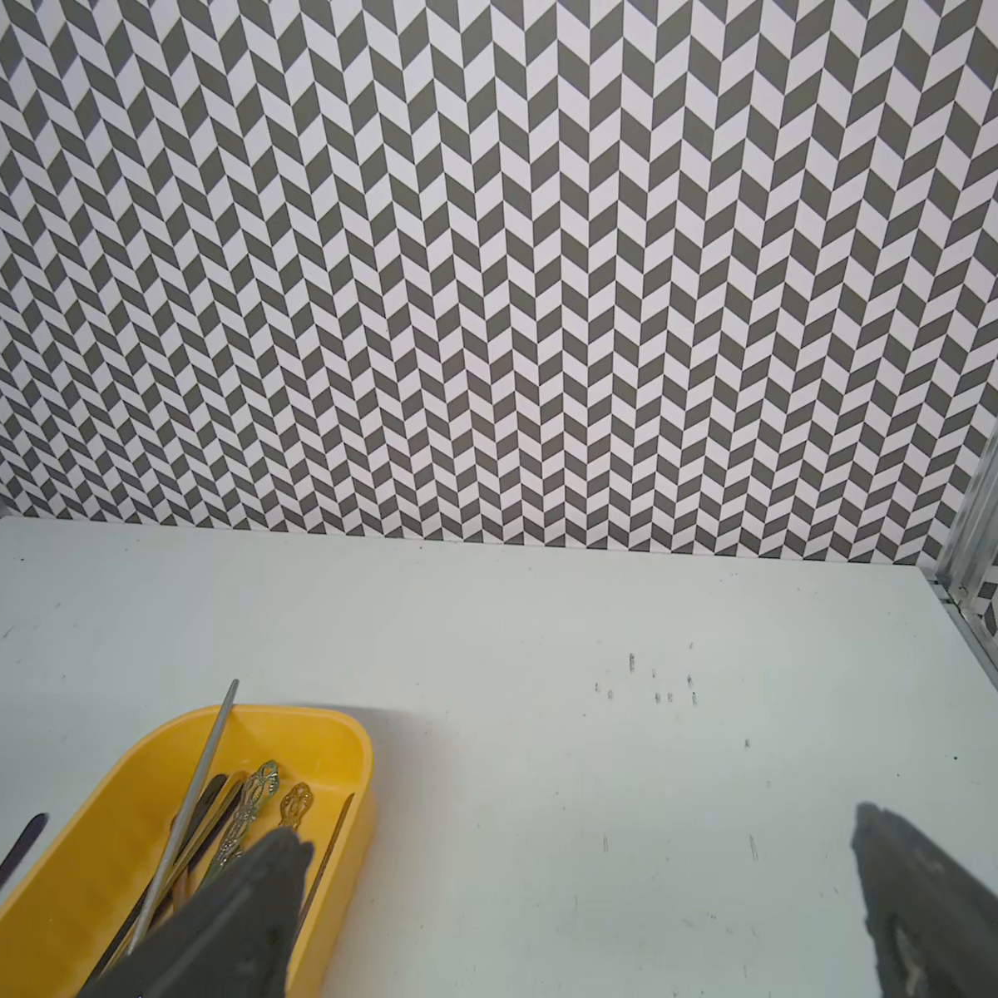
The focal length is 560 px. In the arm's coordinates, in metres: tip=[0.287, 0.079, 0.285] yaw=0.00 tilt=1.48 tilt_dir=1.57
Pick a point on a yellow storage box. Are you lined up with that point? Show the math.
Yellow storage box: at (79, 863)
Spot straight below the gripper: below the image
Error right in the image ≈ -0.277 m
Error up in the image ≈ 0.123 m
Image right, in the arm's axes = (cos(yaw), sin(yaw)) = (cos(0.00), sin(0.00)) = (1.000, 0.000)
Image up, in the arm's axes = (-sin(yaw), cos(yaw)) = (0.000, 1.000)
Move = error right · image right + error up · image up = -0.277 · (1.000, 0.000) + 0.123 · (0.000, 1.000) = (-0.277, 0.123) m
Goal = tip + move = (0.287, 0.079) + (-0.277, 0.123) = (0.010, 0.202) m
Distance to move = √((-0.277)² + 0.123²) = 0.303 m
Lined up (within 0.02 m)? 0.303 ≥ 0.02, so no
